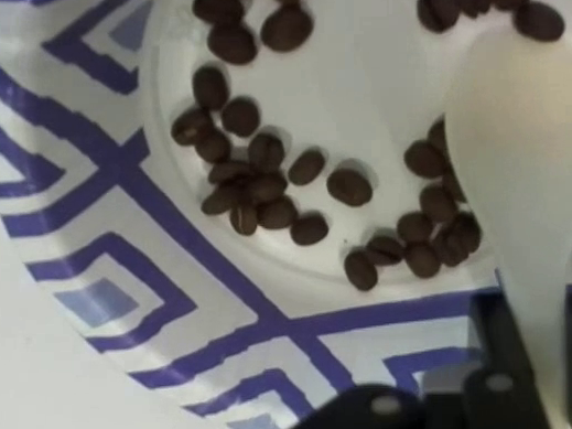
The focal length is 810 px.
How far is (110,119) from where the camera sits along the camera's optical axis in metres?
0.18

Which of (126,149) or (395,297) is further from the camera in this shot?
(395,297)

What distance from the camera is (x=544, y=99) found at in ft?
0.56

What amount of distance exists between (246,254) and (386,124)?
0.156 ft

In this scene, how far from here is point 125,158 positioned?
0.19 meters

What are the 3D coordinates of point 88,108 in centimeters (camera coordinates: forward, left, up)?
(17.5, 4.0, 2.2)

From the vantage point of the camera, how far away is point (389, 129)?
190 mm

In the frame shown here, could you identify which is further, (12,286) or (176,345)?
(12,286)

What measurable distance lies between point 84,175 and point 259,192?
40 millimetres

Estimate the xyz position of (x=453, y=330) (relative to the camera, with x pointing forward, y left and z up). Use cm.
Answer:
(20.7, -4.4, -3.0)

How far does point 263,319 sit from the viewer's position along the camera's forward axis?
0.20 metres

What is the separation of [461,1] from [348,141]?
1.63 inches

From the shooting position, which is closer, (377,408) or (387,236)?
(377,408)

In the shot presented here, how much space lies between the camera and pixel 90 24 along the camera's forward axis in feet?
0.54

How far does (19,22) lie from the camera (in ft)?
0.50

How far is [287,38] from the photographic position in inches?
7.07

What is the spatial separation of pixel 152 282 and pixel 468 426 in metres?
0.10
